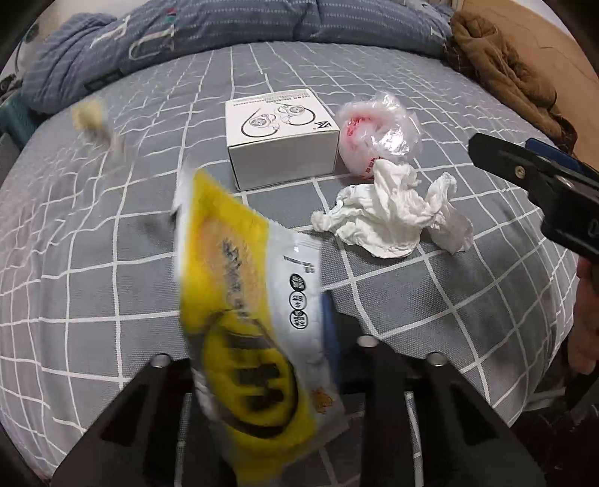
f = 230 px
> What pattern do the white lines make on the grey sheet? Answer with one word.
grid
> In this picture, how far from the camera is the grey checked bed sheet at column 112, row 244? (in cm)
About 12.1 cm
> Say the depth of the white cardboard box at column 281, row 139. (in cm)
About 12.5 cm
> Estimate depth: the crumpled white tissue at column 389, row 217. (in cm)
About 11.4 cm
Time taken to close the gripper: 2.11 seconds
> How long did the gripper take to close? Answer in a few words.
2.11 seconds
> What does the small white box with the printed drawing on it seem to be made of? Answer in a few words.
cardboard
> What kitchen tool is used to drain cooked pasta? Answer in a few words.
a colander
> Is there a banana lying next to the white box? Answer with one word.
no
